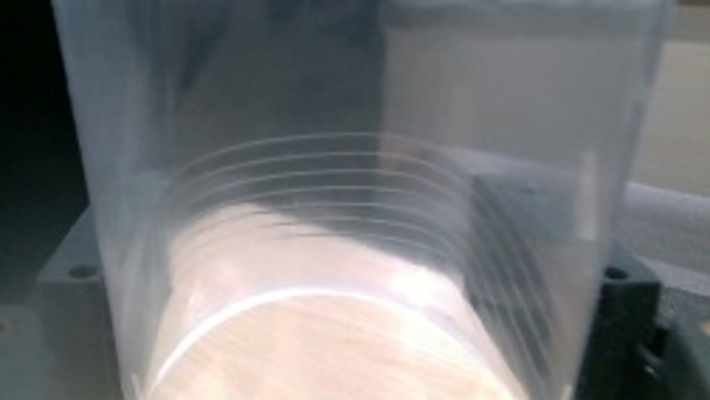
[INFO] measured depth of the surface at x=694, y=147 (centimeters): 141
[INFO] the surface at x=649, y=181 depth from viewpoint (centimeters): 149
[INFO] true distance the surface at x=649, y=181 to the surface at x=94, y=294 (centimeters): 158
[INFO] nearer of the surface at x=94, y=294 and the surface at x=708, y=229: surface at x=94, y=294
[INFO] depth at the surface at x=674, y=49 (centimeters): 135
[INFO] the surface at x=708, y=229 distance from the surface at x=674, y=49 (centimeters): 40
